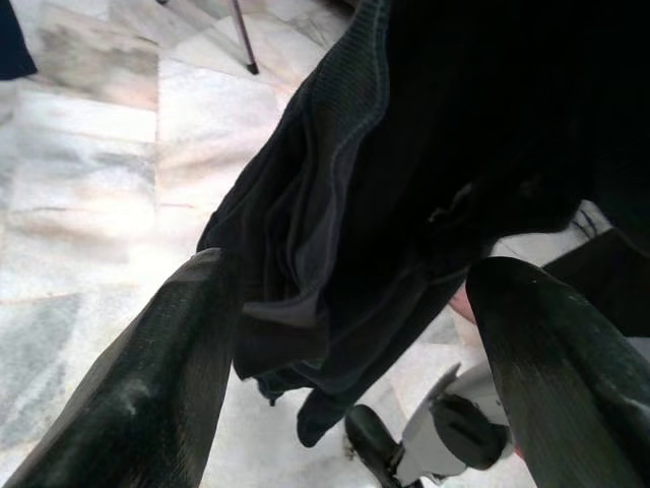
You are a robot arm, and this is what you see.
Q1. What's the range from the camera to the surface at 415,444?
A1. 528 millimeters

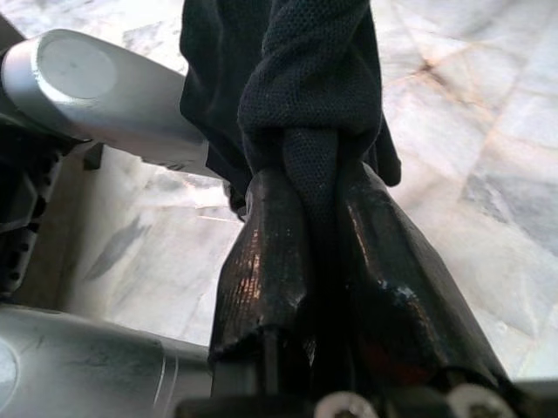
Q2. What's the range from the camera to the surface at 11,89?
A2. 257 millimeters

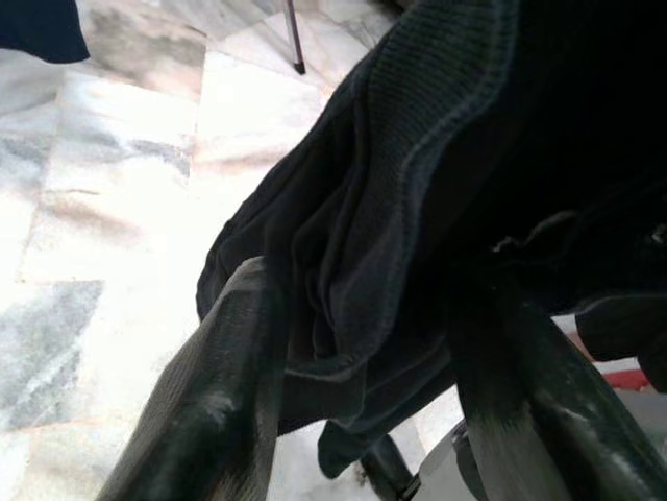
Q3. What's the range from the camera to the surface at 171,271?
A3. 795 millimeters

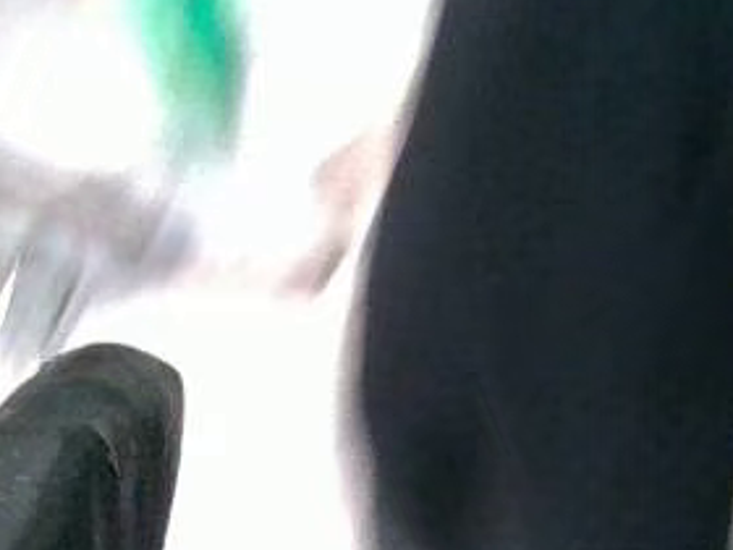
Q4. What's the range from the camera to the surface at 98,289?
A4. 878 millimeters

